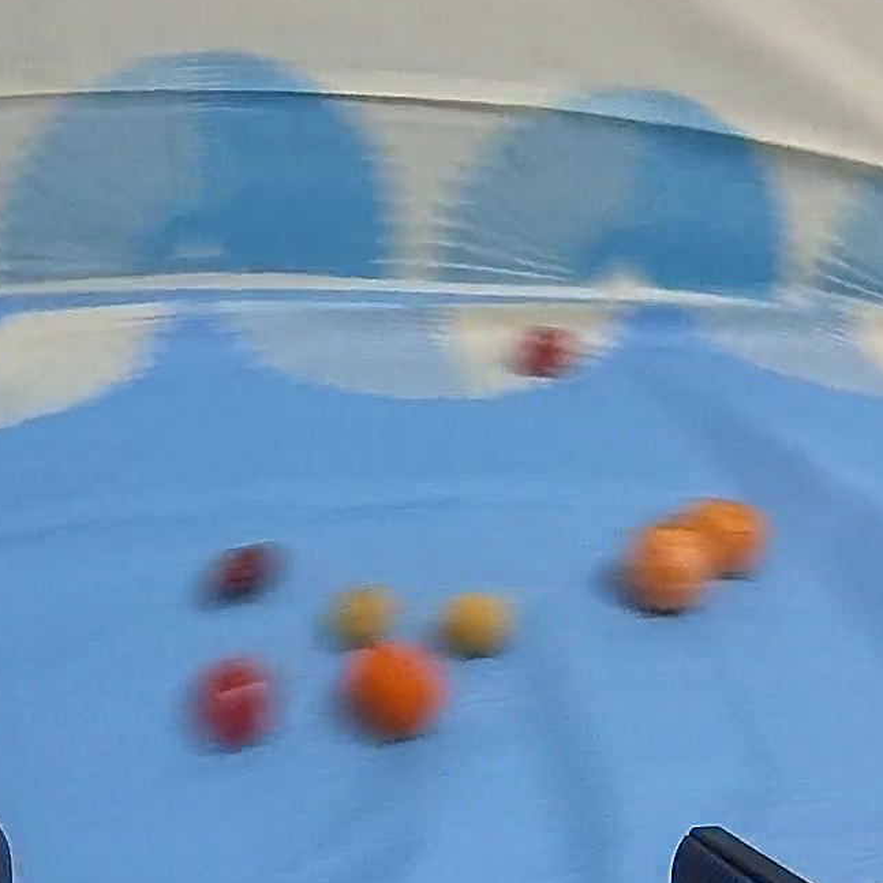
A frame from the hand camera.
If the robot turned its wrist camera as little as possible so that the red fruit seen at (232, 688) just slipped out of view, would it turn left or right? right
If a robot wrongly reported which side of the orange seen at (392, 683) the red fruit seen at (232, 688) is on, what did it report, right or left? right
